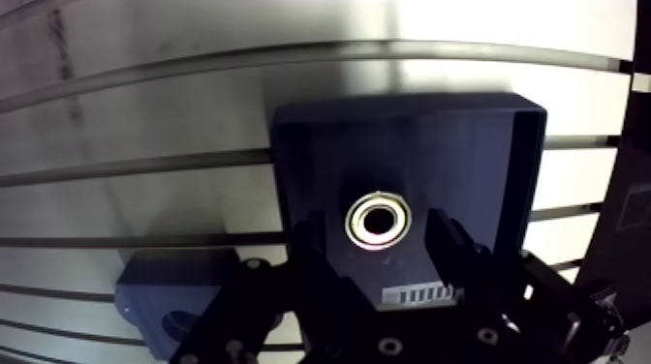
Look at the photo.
The distance from the camera to pixel (591, 97) is 0.169 m.
The straight-line distance between pixel (342, 151) and pixel (565, 65) is 0.138 m.
Pixel (152, 298) has a depth from the camera of 0.198 m.
The camera's distance to pixel (565, 65) comes out to 0.165 m.
The nearer to the camera, of pixel (10, 43) and pixel (592, 144), is pixel (10, 43).
